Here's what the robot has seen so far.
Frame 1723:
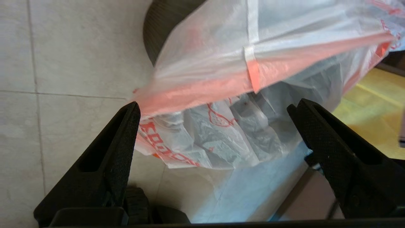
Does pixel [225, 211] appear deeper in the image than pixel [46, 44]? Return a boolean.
true

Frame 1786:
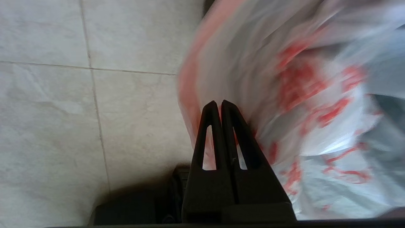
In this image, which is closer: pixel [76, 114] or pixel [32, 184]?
pixel [76, 114]

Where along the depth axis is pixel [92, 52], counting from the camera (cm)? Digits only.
32.4

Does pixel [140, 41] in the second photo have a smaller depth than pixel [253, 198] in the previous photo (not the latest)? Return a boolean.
true

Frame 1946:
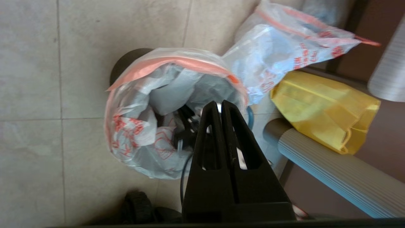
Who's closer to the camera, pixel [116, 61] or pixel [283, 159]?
pixel [116, 61]

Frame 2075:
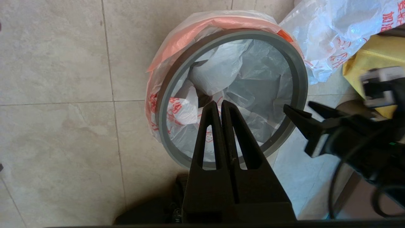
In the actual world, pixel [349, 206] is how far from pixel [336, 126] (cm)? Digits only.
120.8

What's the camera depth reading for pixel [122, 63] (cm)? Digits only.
51.2

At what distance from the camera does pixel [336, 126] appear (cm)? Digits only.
28.1

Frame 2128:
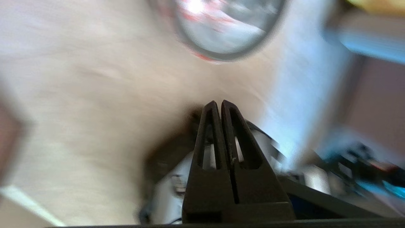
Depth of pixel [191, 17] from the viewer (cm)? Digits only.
36.0

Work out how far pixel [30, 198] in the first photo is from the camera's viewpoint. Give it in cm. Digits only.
50.1

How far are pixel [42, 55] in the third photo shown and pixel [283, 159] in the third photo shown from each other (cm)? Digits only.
123.3

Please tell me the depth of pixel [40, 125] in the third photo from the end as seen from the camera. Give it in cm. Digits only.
50.5

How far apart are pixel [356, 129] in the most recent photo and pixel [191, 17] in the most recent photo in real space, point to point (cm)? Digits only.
130.9

